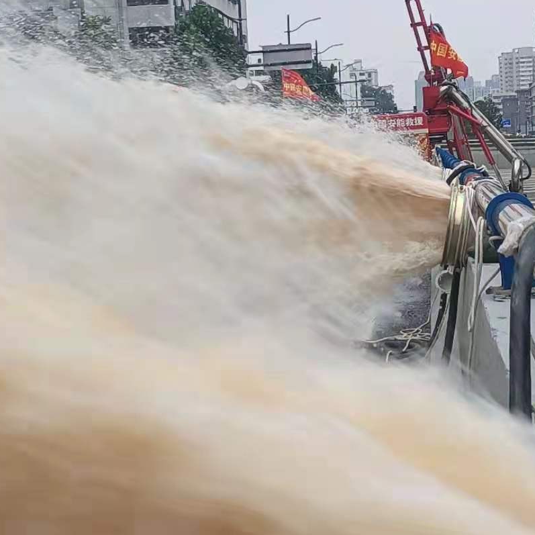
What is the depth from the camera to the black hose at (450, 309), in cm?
291.2
